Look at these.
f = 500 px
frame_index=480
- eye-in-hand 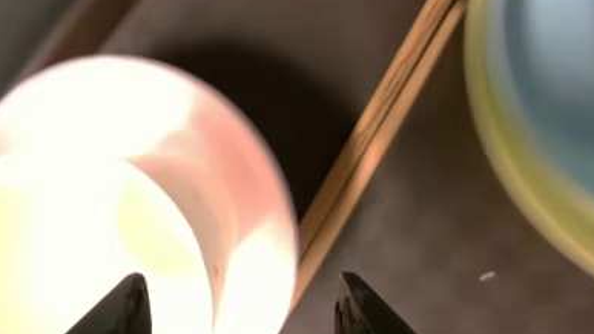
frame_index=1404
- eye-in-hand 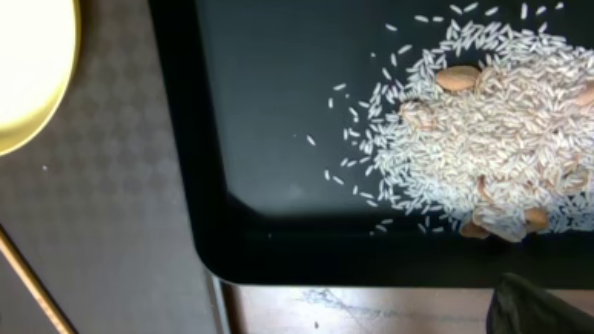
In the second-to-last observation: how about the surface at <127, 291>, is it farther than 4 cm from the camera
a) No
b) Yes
b
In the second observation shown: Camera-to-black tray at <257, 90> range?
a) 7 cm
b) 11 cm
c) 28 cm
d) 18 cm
c
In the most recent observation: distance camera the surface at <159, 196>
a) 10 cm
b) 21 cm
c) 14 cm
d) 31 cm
d
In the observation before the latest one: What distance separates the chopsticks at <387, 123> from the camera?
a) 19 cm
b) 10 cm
a
